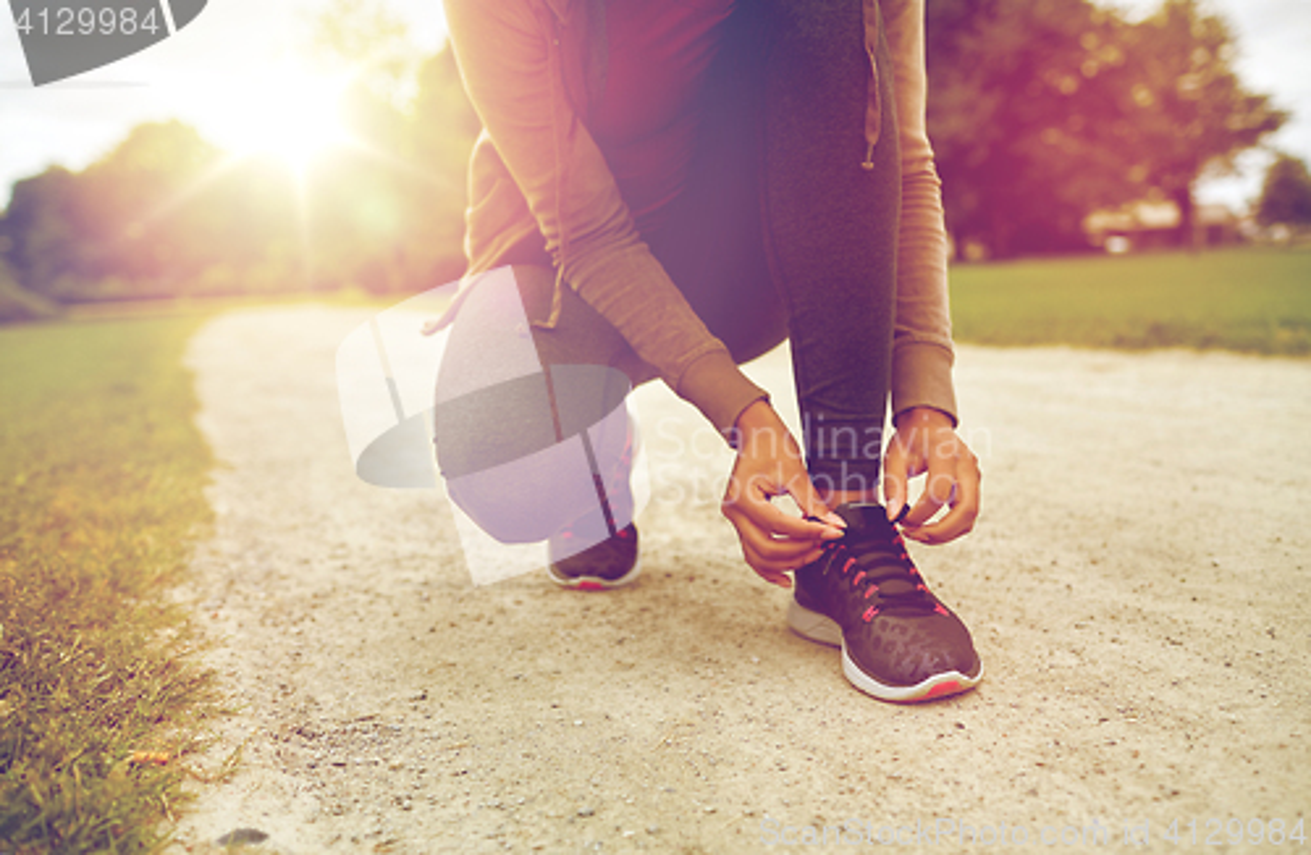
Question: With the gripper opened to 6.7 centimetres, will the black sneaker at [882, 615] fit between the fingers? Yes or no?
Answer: No.

